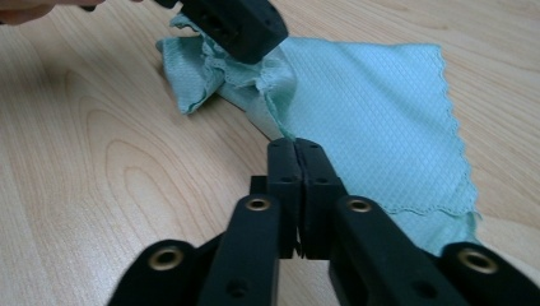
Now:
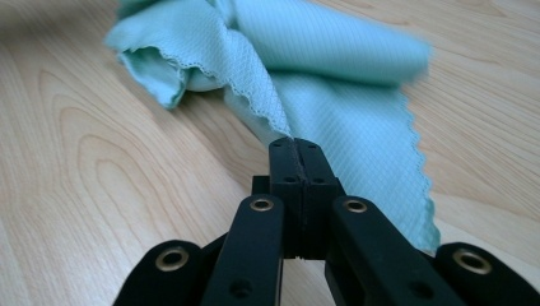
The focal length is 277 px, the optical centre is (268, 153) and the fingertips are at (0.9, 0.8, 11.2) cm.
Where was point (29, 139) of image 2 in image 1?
[56, 142]
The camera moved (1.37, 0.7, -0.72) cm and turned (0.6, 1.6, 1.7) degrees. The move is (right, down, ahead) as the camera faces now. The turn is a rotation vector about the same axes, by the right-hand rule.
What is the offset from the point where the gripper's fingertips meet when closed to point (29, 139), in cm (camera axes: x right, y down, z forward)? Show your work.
In image 1: (56, 142)
Lens distortion: small
Without the rotation = (56, 142) rotated by (-0.6, -1.6, -1.7) degrees = (43, 151)
Disparity in x = 43 − 29 = 14 px
Pixels from centre = 43 − 268 = -225 px
Depth = (focal length × move right − pixels from centre × move ahead) ÷ disparity = (277 × 1.37 − (-225) × (-0.72)) ÷ 14 = (379.49 − 162) ÷ 14 = 217.49 ÷ 14 = 15.5 cm
Right of the camera = (x − centre x) × depth ÷ focal length = (29 − 268) × 15.5 ÷ 277 = -13.4 cm
Down from the camera = (y − centre y) × depth ÷ focal length = (139 − 153) × 15.5 ÷ 277 = -0.8 cm
From the fingertips = (right, down, depth) − fingertips = (-13.4, -0.8, 15.5) − (0.9, 0.8, 11.2) = (-14.3, -1.6, 4.3) cm
Between the fingers? no
